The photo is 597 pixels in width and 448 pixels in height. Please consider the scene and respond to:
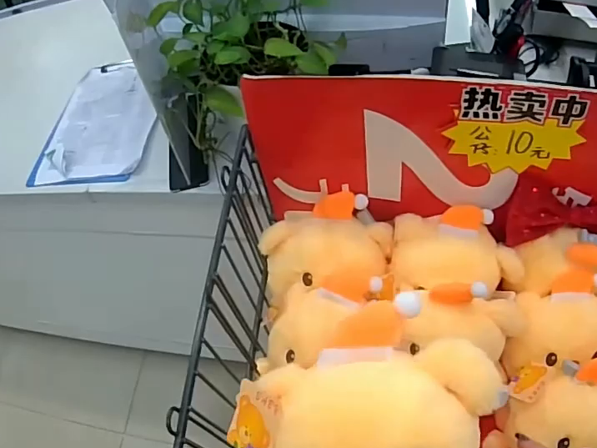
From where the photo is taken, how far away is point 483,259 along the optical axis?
559 millimetres

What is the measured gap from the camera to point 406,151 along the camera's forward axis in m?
0.53

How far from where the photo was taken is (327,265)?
57.3cm

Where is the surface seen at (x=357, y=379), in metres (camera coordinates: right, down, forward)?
(0.034, 0.087, 0.279)

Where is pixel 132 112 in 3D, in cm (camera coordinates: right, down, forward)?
(-28.2, -19.5, 84.0)

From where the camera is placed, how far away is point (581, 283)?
0.53m

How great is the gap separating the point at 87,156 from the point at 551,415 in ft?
2.52

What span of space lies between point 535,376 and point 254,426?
35.1 centimetres

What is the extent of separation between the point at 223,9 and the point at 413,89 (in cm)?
32.8

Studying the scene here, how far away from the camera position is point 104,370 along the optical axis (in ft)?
4.63

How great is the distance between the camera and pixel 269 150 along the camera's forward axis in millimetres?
584

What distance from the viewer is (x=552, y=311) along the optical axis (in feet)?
1.74

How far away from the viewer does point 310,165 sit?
0.58m

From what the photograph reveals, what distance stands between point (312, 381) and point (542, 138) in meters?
0.35

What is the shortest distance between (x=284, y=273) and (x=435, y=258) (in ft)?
0.58

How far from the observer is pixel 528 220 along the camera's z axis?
54.2cm

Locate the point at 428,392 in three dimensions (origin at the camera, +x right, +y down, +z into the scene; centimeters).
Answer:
(7.3, 9.2, 26.8)
